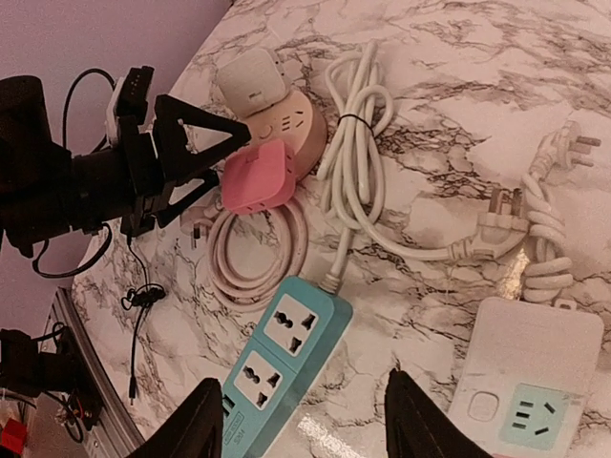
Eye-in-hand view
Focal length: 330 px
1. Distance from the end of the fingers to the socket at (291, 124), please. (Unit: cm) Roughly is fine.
24 centimeters
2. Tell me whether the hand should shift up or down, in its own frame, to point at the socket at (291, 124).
up
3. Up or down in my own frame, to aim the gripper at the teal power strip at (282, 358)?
down
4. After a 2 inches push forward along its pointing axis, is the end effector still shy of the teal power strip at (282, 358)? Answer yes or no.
yes
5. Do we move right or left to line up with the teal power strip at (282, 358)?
left
